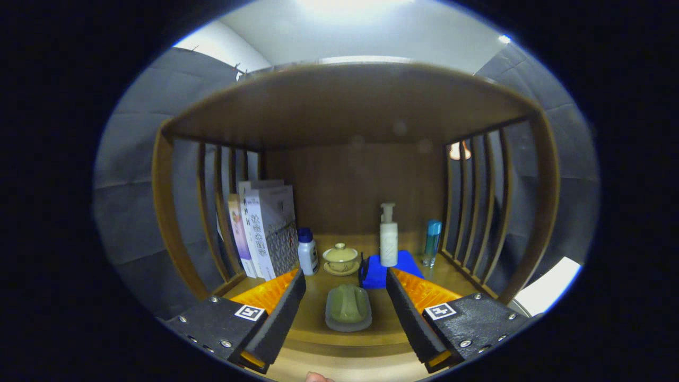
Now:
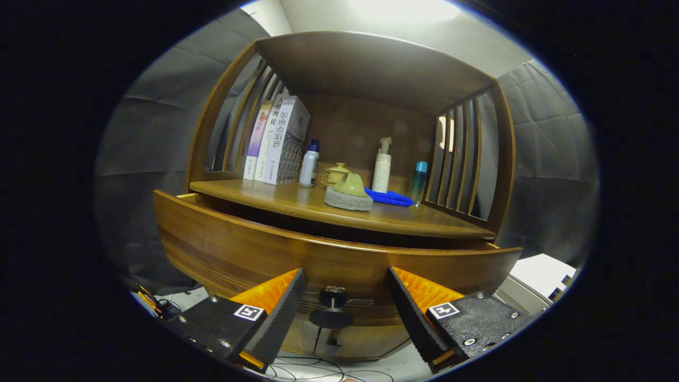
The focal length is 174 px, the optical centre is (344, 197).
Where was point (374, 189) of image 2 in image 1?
[383, 262]
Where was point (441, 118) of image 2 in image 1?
[454, 149]
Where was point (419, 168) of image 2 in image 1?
[432, 231]
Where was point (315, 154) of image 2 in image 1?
[309, 245]
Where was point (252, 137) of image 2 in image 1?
[236, 240]
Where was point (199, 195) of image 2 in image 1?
hidden
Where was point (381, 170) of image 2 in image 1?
[388, 243]
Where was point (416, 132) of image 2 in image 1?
[423, 173]
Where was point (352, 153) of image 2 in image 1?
[352, 218]
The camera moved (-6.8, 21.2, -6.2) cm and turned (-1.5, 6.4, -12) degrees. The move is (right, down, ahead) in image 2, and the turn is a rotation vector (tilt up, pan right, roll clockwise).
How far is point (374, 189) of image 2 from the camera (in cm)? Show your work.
In image 1: (383, 262)
Lens distortion: too large to triangulate
Depth ≈ 46.5 cm
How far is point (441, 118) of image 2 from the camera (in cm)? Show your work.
In image 1: (454, 149)
Lens distortion: too large to triangulate
Depth ≈ 46.0 cm
